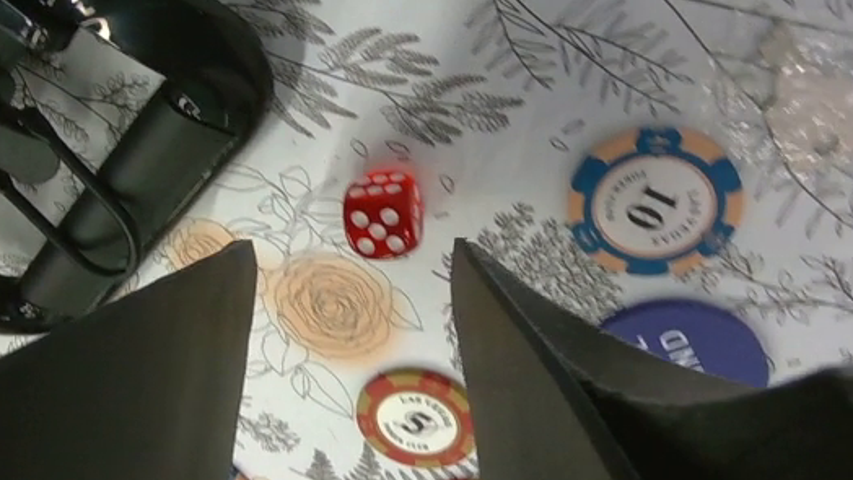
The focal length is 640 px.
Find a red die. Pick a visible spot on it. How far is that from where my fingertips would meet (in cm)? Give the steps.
Where the fingertips would meet: at (351, 256), depth: about 14.9 cm
Red die: at (383, 202), depth: about 15.8 cm
Ahead = object depth - fingertip depth = 15.8 - 14.9 = 0.9 cm
Right of the fingertips: about 0.8 cm
Down from the fingertips: about -1.2 cm
Distance = sqrt(ahead^2 + right^2 + down^2) = sqrt(0.9^2 + 0.8^2 + (-1.2)^2) = 1.7 cm
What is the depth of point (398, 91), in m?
0.160
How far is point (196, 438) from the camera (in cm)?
9.1
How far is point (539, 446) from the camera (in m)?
0.076
